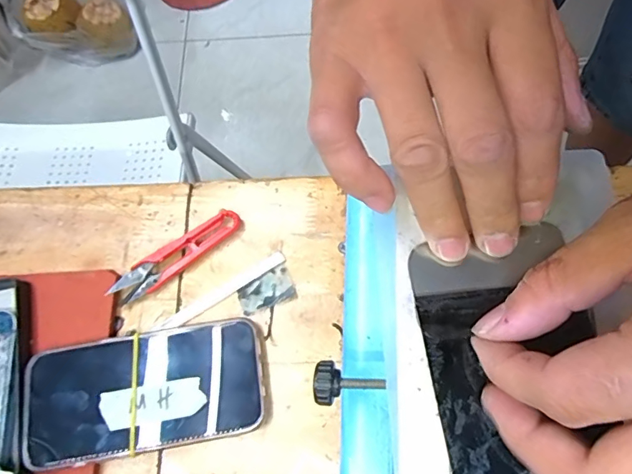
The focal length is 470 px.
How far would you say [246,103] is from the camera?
4.007 feet

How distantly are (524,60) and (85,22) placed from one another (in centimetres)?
128.8

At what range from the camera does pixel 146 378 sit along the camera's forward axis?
0.314 metres

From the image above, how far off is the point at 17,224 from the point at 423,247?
32.7cm

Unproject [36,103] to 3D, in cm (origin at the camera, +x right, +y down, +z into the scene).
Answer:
(-69.1, -33.2, 123.1)

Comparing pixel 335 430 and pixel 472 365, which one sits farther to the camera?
pixel 335 430

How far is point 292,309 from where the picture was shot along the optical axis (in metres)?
0.335

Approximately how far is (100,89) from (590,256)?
1.325 m

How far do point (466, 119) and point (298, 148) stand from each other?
1.025 meters

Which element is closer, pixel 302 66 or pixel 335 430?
pixel 335 430

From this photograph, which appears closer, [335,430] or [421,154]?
[421,154]

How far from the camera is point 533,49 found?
149mm

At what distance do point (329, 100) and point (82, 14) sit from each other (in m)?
1.259

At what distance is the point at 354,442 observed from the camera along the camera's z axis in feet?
0.760

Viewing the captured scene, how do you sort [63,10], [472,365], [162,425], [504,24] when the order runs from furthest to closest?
[63,10]
[162,425]
[472,365]
[504,24]

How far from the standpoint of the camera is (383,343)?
0.235 meters

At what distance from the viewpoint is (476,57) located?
0.489 feet

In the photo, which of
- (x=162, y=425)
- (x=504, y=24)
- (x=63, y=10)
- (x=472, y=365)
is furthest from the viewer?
(x=63, y=10)

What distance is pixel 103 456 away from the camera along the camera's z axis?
0.300 meters

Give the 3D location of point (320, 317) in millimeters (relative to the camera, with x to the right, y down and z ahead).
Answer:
(4, 57, 331)

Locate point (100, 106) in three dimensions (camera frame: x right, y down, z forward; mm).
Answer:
(-536, -327, 1226)

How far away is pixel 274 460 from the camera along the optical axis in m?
0.305

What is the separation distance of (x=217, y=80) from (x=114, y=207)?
0.963m
